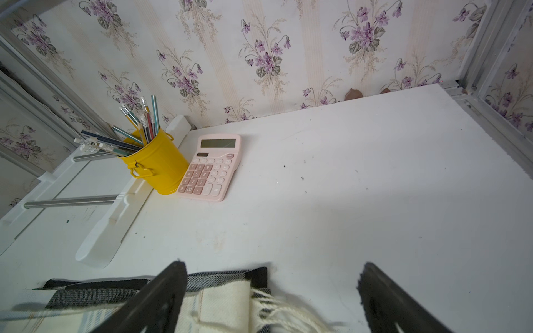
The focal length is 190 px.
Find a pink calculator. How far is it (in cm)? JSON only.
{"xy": [215, 162], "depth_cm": 40.4}
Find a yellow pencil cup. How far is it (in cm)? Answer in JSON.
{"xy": [160, 164], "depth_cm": 36.7}
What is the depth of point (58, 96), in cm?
31.0
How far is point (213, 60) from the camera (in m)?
0.47
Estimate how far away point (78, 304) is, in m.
0.30
